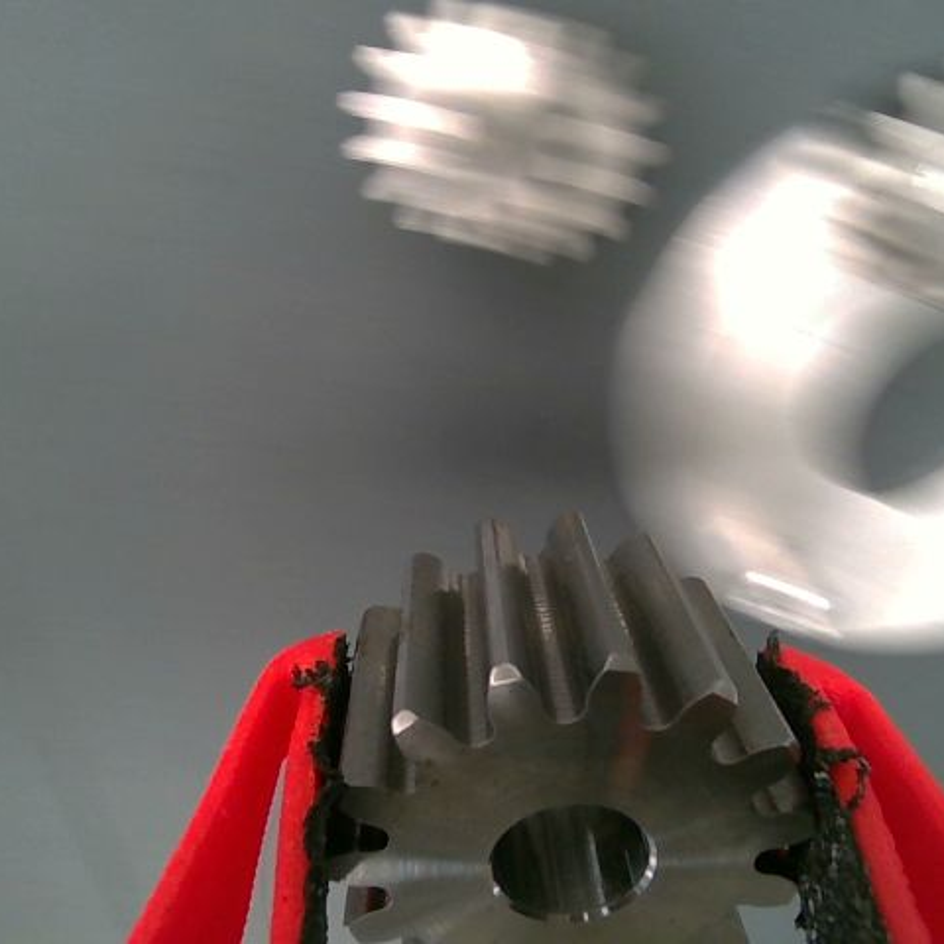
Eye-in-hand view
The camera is 17.8 cm above the table.
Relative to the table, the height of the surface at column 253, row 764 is 12.3 cm.
